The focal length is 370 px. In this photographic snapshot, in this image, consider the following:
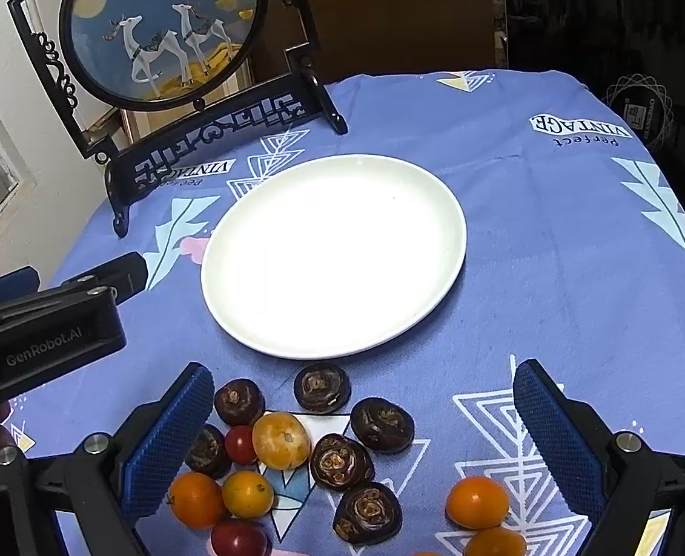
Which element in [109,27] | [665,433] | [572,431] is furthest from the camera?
[109,27]

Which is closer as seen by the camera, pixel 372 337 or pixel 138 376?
pixel 372 337

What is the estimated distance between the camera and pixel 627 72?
773mm

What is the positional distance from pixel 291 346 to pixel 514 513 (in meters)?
0.212

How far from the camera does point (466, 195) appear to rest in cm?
38.2

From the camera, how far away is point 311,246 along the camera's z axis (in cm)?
37.8

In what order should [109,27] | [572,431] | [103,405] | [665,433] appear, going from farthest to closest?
[109,27] → [103,405] → [665,433] → [572,431]

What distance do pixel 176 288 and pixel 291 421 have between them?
0.749 feet

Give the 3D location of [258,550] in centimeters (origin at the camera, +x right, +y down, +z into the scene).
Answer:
(-5.8, 18.1, 19.5)

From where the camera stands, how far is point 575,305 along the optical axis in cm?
27.3

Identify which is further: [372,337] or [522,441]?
[372,337]

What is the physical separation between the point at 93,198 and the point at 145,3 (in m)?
1.217

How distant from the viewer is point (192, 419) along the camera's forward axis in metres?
0.099

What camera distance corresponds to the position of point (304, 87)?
529 millimetres

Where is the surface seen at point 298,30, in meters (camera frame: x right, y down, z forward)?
(-0.071, -0.362, 0.459)

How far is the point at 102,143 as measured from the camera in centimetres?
45.6

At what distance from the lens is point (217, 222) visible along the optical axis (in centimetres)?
45.2

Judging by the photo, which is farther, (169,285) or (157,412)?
(169,285)

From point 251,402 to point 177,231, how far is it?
28.4cm

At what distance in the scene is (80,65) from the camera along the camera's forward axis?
36.5cm

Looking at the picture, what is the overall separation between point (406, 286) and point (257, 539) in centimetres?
23.8

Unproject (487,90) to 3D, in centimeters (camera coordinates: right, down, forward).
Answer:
(23.7, -31.0, 52.7)
